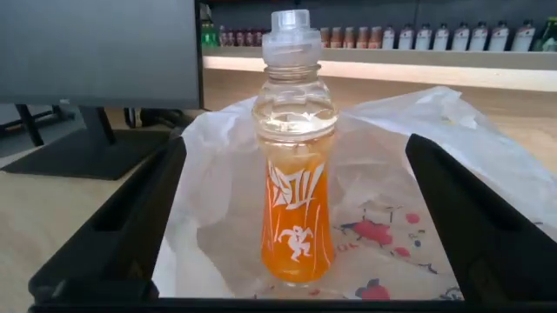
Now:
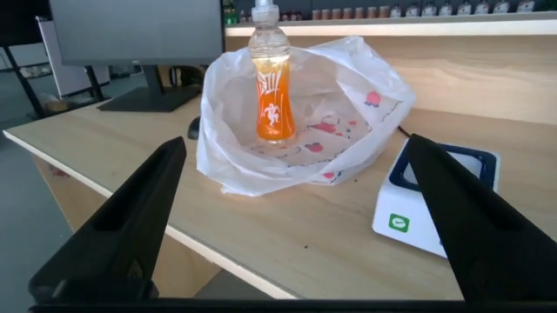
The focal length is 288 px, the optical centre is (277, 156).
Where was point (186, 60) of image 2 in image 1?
[143, 102]
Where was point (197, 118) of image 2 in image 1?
hidden
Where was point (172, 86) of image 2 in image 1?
[128, 127]
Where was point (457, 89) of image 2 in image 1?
out of view
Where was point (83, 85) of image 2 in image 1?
[6, 119]
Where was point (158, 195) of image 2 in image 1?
on the gripper
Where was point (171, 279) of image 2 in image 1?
out of view
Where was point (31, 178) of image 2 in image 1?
out of view
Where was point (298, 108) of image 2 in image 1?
hidden
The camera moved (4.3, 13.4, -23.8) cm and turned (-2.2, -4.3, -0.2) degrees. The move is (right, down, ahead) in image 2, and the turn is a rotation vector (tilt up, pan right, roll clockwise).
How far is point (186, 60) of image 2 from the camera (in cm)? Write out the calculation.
Same point in image 1: (143, 102)
Lens distortion: small
Without the rotation = (143, 102) rotated by (2.2, 4.3, 0.2) degrees = (168, 92)
Shift in y = 92 − 60 = 32 px
Pixels from centre = 92 − 156 = -64 px
Depth = (focal length × move down − pixels from centre × move ahead) / shift = (288 × 13.4 − (-64) × (-23.8)) / 32 = (3859.2 − 1523.2) / 32 = 2336 / 32 = 73.0 cm
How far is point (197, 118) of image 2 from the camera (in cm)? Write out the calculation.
Same point in image 1: hidden, so can't triangulate
Estimated depth ≈ 60.0 cm
